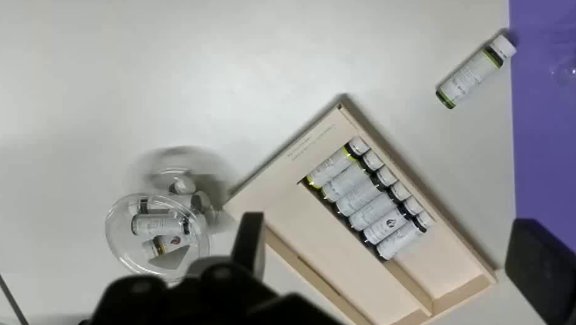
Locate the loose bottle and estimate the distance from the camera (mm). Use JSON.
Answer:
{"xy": [472, 76], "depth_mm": 429}

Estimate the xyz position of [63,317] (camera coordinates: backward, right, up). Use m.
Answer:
(-0.690, -0.337, -0.234)

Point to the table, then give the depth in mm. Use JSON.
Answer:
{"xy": [164, 66], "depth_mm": 497}

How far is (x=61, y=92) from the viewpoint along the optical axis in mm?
527

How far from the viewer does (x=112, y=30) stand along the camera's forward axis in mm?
487

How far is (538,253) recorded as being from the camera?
136mm

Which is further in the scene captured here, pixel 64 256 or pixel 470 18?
pixel 64 256

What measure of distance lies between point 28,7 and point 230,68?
217mm

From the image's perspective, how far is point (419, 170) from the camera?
1.658 ft

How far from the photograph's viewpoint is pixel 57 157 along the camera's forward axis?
56.5 cm

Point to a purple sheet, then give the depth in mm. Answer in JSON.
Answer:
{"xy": [556, 204], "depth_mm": 499}

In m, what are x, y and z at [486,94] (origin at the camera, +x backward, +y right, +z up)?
(-0.459, 0.202, 0.068)

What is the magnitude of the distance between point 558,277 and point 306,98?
0.38 meters

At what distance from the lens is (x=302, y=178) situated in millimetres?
498

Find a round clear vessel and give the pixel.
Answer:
(110, 238)

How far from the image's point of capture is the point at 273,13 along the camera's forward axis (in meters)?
0.46

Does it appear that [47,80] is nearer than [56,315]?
Yes

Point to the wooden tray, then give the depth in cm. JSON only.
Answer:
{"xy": [335, 256], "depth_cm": 56.7}

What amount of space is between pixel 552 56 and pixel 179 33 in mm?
370

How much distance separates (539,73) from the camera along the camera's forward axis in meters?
0.44

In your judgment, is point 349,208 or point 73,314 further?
point 73,314
